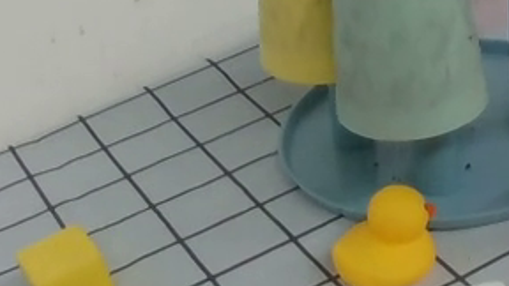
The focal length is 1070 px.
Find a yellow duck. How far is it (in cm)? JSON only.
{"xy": [382, 255], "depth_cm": 50.2}
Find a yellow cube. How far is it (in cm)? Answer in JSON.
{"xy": [64, 267], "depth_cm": 51.3}
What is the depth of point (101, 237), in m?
0.590
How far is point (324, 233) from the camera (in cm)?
55.9
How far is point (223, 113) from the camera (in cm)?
67.9
